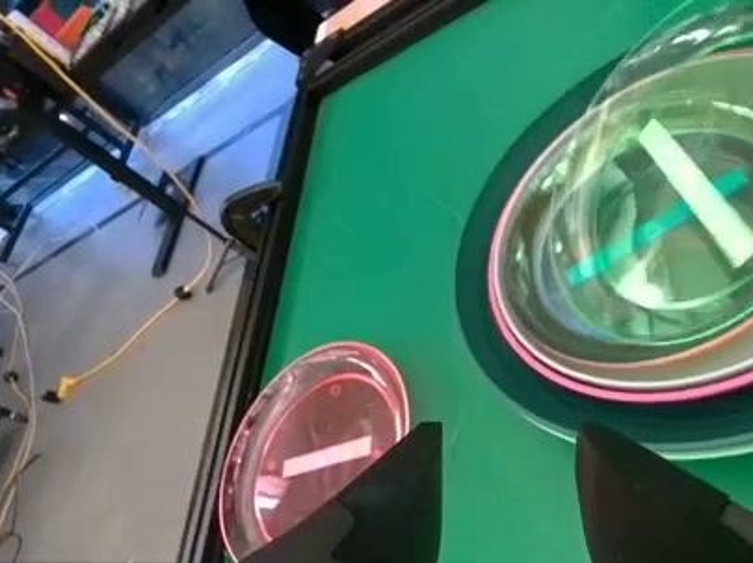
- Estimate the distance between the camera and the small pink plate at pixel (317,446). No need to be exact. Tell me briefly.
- It's 0.39 m away.
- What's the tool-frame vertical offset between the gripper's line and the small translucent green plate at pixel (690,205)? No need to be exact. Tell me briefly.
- 0.02 m up in the wrist view.
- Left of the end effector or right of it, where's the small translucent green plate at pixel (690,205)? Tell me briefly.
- Hmm, right.
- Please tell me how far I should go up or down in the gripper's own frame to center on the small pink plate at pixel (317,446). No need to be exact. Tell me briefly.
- The small pink plate at pixel (317,446) is 0.14 m down.
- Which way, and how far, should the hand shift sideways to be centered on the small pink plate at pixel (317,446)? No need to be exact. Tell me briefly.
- Something like 0.10 m to the left.
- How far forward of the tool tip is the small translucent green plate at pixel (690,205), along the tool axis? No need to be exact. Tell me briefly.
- 0.19 m forward.
